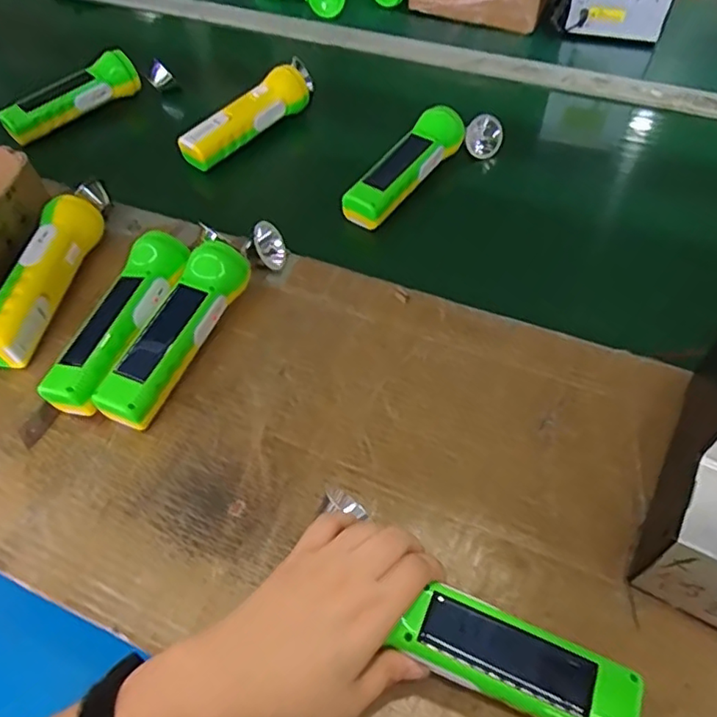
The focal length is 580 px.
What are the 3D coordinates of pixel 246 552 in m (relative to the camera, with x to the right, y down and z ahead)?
(-0.074, 0.128, 0.384)

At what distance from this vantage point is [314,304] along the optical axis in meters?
0.512

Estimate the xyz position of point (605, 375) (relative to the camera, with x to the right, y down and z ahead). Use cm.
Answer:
(19.3, 1.4, 45.6)

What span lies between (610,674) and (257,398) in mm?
296

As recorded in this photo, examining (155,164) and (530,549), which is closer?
(530,549)

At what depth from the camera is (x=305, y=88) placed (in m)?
0.682

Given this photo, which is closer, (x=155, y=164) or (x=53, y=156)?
(x=53, y=156)

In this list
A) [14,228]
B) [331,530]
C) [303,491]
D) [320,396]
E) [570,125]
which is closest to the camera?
[331,530]

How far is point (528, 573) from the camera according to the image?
372 mm

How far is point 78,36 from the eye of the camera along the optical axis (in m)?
1.042

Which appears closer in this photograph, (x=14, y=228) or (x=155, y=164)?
(x=14, y=228)

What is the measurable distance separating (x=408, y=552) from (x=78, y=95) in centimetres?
66.4

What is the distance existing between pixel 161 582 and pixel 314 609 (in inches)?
5.32

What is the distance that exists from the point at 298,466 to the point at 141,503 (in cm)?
11.3

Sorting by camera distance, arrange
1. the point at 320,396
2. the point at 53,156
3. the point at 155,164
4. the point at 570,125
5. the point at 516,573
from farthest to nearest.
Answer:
the point at 570,125, the point at 155,164, the point at 53,156, the point at 320,396, the point at 516,573

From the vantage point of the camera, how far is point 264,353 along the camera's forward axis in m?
0.481

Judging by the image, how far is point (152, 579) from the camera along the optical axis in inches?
14.81

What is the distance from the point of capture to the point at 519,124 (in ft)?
2.947

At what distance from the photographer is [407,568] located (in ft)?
1.040

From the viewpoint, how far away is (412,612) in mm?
322

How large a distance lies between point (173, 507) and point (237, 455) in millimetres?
57

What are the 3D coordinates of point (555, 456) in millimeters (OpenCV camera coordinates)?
(142, 71, 422)

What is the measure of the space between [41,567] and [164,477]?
0.306 feet
